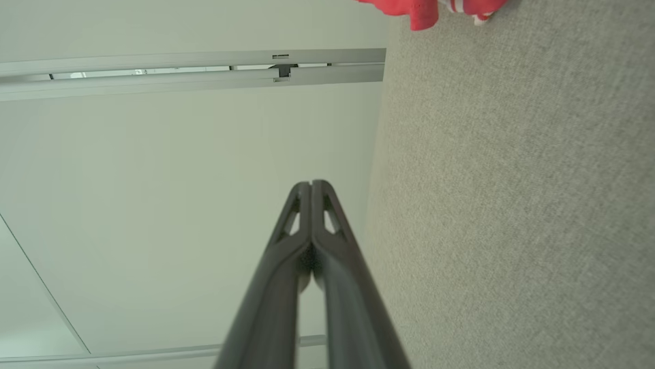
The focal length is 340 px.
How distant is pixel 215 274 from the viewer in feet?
3.365

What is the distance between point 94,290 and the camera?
3.260 feet

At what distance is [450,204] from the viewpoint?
25.3 centimetres

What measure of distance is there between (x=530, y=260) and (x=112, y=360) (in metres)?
1.476

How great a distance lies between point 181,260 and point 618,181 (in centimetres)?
102.4

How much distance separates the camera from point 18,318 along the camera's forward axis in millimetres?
1008

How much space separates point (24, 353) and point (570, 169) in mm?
1653

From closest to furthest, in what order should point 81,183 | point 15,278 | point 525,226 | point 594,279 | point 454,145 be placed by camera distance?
point 594,279, point 525,226, point 454,145, point 81,183, point 15,278

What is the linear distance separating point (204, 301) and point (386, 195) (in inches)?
35.73

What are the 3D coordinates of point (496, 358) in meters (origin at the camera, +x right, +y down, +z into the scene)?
(0.103, 0.106, 0.218)

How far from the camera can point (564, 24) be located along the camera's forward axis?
0.481 feet

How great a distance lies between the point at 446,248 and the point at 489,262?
0.170 feet

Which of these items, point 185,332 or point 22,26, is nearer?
point 22,26

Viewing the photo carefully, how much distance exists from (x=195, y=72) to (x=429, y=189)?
0.599m

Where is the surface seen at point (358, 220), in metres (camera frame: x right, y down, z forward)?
(0.088, 0.102, 0.982)

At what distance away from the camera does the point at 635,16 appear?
4.68 inches

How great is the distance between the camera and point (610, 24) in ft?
0.419

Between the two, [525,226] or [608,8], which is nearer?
[608,8]

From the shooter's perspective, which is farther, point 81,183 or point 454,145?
point 81,183

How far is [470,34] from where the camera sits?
21.2cm

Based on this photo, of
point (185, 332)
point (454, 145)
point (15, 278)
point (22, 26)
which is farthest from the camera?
point (185, 332)

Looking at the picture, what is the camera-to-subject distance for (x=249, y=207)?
906 mm

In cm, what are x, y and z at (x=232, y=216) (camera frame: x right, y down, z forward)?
(-26.2, 8.8, 91.3)
